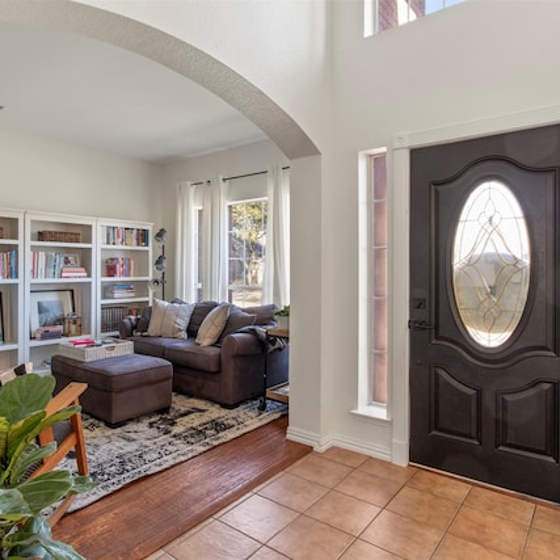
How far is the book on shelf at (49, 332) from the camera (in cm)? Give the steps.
Endpoints: (33, 334), (62, 331)
Real size ~ 35.4 cm
Size in the image = sqrt((62 - 33)**2 + (334 - 331)**2) = 29 px
Focal length ~ 410 px
Depth = focal length * real size / size in the image = 410 * 35.4 / 29 = 500.5 cm
